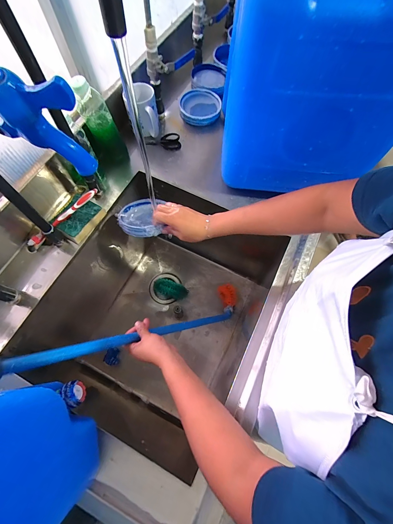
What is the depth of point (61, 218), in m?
0.538
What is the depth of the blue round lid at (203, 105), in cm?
70.8
